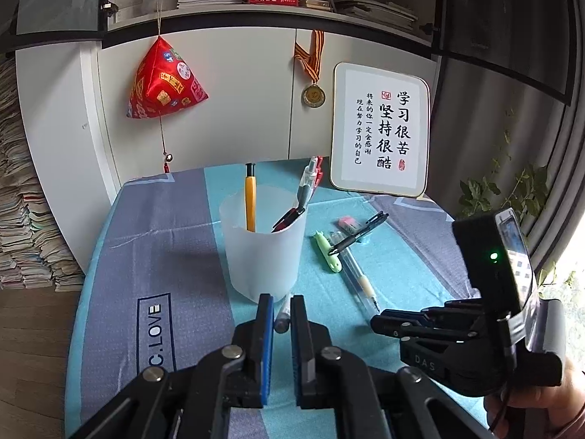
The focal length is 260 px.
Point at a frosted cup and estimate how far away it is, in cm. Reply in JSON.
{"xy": [263, 260], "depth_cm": 21.4}
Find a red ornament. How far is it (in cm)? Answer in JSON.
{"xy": [166, 86], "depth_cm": 41.0}
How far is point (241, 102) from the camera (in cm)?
60.1
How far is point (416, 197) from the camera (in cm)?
43.7
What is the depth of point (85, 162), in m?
0.502
